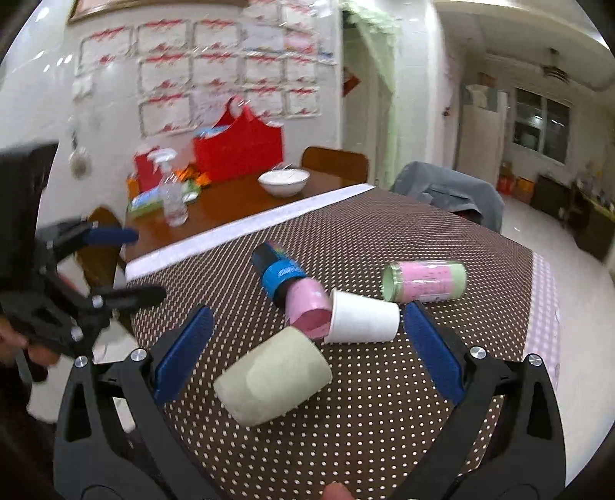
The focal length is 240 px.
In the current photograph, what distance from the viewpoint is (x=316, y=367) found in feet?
0.634

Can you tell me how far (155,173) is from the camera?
77.1 centimetres

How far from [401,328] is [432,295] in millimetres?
73

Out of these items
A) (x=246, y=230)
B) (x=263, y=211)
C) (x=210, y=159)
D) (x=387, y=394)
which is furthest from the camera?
(x=210, y=159)

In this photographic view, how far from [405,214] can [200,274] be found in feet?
1.842

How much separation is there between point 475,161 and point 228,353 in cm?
390.2

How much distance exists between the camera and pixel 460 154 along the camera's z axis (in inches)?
116.52

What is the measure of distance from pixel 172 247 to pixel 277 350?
45.1 centimetres

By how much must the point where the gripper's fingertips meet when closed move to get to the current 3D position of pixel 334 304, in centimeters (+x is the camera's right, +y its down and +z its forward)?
(3.2, 3.9, 14.4)

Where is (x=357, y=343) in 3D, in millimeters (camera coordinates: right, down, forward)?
(69, 142, 299)

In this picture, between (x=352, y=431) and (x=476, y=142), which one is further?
(x=476, y=142)

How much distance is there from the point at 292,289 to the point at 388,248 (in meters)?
0.283

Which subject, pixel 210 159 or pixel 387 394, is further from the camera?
pixel 210 159

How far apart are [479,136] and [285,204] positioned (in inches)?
138.64

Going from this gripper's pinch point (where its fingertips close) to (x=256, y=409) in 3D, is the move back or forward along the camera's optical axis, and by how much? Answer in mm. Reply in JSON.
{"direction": "forward", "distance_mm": 37}

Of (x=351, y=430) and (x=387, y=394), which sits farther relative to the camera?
(x=387, y=394)

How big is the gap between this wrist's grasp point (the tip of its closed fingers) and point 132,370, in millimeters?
96

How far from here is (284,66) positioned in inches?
43.79

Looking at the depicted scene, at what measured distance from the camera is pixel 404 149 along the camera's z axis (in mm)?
2178

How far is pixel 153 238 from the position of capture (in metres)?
0.558

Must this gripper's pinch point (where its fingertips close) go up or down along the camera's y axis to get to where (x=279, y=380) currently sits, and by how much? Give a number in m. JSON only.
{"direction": "down", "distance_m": 0.086}

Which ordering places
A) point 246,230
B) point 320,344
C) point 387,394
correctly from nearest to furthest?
1. point 387,394
2. point 320,344
3. point 246,230

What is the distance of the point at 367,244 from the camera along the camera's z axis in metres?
0.521

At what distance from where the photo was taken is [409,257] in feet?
1.554

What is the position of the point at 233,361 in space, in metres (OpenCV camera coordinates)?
(-0.098, 0.161, 0.274)

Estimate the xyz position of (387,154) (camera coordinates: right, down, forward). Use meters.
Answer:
(0.832, -0.893, 2.267)

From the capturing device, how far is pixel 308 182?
0.915m
